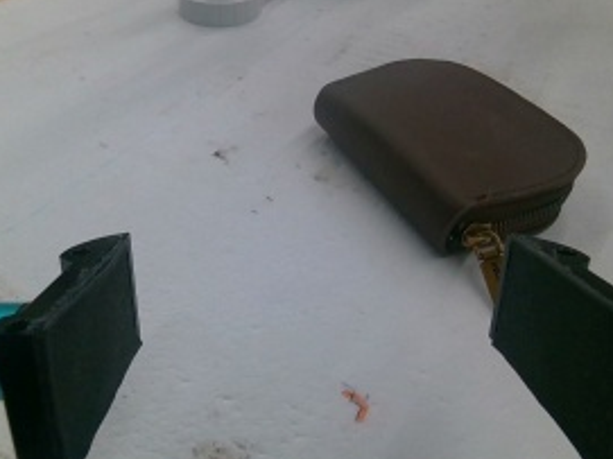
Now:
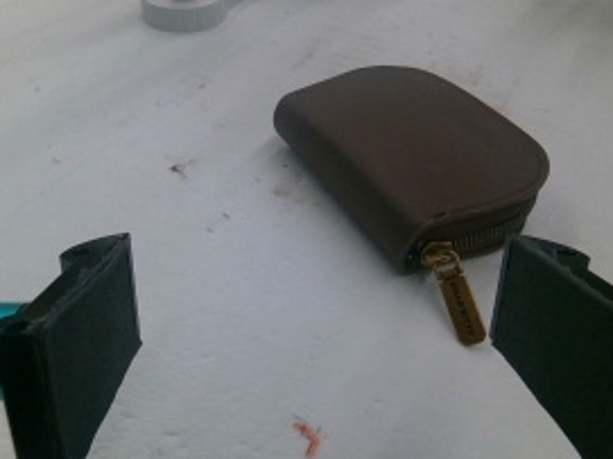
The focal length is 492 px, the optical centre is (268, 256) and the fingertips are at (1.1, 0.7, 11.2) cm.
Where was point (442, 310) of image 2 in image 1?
[482, 289]
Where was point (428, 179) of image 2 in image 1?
[469, 164]
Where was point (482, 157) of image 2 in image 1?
[521, 144]
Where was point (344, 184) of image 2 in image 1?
[386, 169]
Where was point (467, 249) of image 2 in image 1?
[506, 232]
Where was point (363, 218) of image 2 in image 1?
[403, 201]
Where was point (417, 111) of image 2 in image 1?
[455, 101]
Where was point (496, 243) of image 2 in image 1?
[536, 226]
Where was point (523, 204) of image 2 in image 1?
[563, 189]
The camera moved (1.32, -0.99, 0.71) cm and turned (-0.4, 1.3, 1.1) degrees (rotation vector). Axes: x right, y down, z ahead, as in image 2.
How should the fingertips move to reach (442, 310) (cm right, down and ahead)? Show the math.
Match in image 1: (482, 289)
Lens distortion: small
Corrected for the turn = (482, 289) rotated by (0.4, -1.3, -1.1) degrees = (469, 281)
Parallax in y = 281 − 310 = -29 px
Pixels from centre = 281 − 256 = 25 px
Depth = (focal length × move down − pixels from centre × move ahead) ÷ parallax = (492 × (-0.99) − 25 × 0.71) ÷ (-29) = (-487.08 − 17.75) ÷ (-29) = -504.83 ÷ (-29) = 17.4 cm
Right of the camera = (x − centre x) × depth ÷ focal length = (442 − 268) × 17.4 ÷ 492 = 6.2 cm
Down from the camera = (y − centre y) × depth ÷ focal length = (310 − 256) × 17.4 ÷ 492 = 1.9 cm
Offset = (right, down, depth) − fingertips = (6.2, 1.9, 17.4) − (1.1, 0.7, 11.2) = (5.1, 1.2, 6.2) cm
Is that point where the fingertips would close? no
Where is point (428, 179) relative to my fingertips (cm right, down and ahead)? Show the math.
Match in image 1: (469, 164)
Lens distortion: small
Corrected for the turn = (469, 164) rotated by (0.4, -1.3, -1.1) degrees = (455, 158)
Parallax in x = 455 − 428 = 27 px
Pixels from centre = 455 − 268 = 187 px
Depth = (focal length × move right − pixels from centre × move ahead) ÷ parallax = (492 × 1.32 − 187 × 0.71) ÷ 27 = (649.44 − 132.77) ÷ 27 = 516.67 ÷ 27 = 19.1 cm
Right of the camera = (x − centre x) × depth ÷ focal length = (428 − 268) × 19.1 ÷ 492 = 6.2 cm
Down from the camera = (y − centre y) × depth ÷ focal length = (179 − 256) × 19.1 ÷ 492 = -3.0 cm
Offset = (right, down, depth) − fingertips = (6.2, -3.0, 19.1) − (1.1, 0.7, 11.2) = (5.1, -3.7, 7.9) cm
Is that point where the fingertips would close? no
